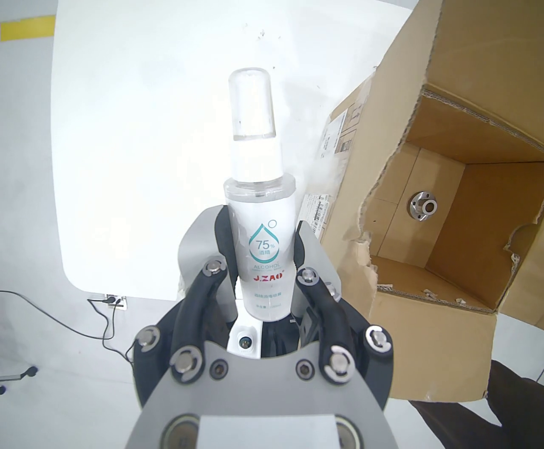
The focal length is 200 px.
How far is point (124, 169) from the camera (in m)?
0.360
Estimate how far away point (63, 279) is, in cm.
104.1
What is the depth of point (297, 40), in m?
0.326
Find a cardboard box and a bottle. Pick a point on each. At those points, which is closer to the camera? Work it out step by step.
Cardboard box: at (450, 114), depth ≈ 22.0 cm
Bottle: at (259, 194), depth ≈ 10.3 cm
Depths: 10.3 < 22.0
Closer to the camera: bottle
